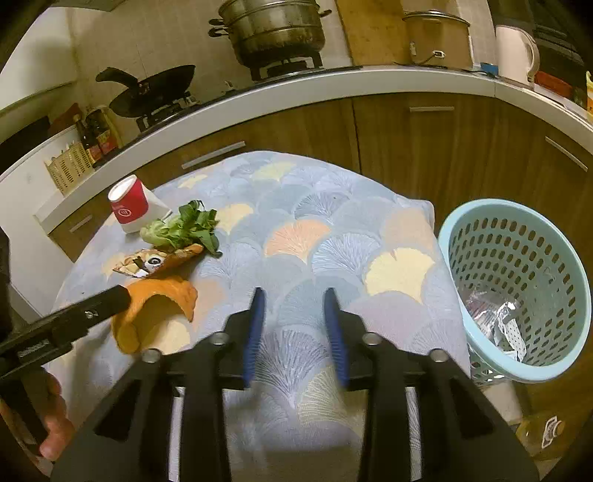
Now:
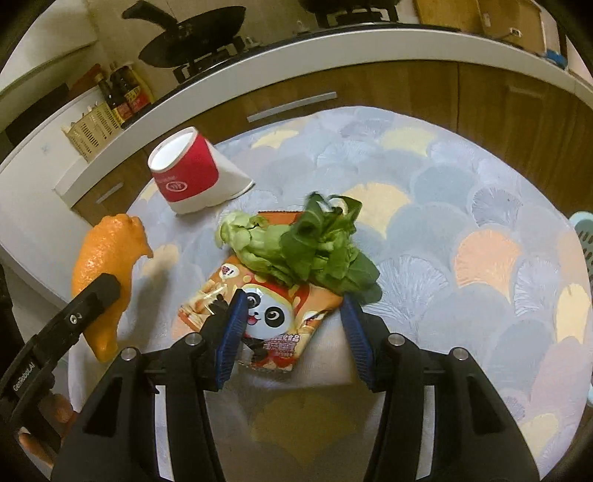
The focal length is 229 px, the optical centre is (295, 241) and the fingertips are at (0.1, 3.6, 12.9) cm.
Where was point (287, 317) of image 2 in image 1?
[161, 261]
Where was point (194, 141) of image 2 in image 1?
[134, 184]
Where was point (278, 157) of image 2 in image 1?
[190, 193]
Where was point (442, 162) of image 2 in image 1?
[287, 183]
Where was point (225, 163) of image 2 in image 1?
[153, 198]
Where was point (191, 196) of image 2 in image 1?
[134, 220]
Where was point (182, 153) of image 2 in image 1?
[127, 190]
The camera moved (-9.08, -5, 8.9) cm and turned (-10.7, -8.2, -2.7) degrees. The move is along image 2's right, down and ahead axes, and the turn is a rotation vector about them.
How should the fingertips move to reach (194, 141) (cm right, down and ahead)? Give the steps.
In image 1: (134, 184)
Lens distortion: too large to triangulate
Estimated depth ≈ 15.2 cm
Right of the camera ≈ -7.8 cm
Down from the camera ≈ -7.7 cm
From the fingertips = (right, down, depth) − fingertips = (-7.8, -7.7, 15.2) − (0.1, 3.6, 12.9) = (-7.9, -11.3, 2.3) cm
Would the fingertips close on that exact spot? no
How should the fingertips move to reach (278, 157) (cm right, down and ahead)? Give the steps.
In image 1: (190, 193)
Lens distortion: too large to triangulate
Estimated depth ≈ 22.2 cm
Right of the camera ≈ -1.8 cm
Down from the camera ≈ -8.7 cm
From the fingertips = (right, down, depth) − fingertips = (-1.8, -8.7, 22.2) − (0.1, 3.6, 12.9) = (-1.9, -12.3, 9.3) cm
Would the fingertips close on that exact spot? no
